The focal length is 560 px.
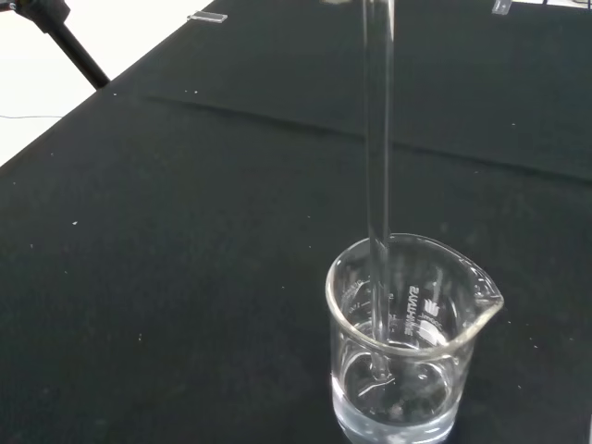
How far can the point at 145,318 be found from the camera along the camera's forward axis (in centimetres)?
35.9

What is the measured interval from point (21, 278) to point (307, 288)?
7.69 inches

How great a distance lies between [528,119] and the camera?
50.1cm

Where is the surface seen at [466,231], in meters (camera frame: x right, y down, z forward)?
(0.119, 0.006, 0.403)

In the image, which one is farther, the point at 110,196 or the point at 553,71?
the point at 553,71

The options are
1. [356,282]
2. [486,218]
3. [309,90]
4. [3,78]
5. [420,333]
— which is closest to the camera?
[356,282]

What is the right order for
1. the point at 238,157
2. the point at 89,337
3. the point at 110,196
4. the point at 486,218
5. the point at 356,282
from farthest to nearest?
the point at 238,157 → the point at 110,196 → the point at 486,218 → the point at 89,337 → the point at 356,282

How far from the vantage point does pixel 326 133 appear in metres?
0.50

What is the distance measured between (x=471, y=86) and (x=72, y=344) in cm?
41.6

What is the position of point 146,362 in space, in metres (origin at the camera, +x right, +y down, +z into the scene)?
(-0.090, 0.083, 0.336)

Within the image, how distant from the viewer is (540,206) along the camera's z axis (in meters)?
0.42

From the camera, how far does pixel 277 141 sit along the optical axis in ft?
1.62

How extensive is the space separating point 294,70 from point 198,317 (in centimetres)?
31.9

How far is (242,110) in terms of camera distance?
532 mm

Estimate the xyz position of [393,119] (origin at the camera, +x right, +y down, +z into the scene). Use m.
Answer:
(0.086, -0.093, 0.510)

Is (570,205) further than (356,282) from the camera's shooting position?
Yes

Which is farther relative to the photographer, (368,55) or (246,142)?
(368,55)

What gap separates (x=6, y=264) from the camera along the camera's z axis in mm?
400

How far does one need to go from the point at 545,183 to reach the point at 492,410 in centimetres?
20.5

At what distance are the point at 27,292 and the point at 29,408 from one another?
90 millimetres

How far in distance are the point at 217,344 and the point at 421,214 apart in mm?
178

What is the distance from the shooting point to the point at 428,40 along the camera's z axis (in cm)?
61.9

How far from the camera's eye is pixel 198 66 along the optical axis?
0.60 m
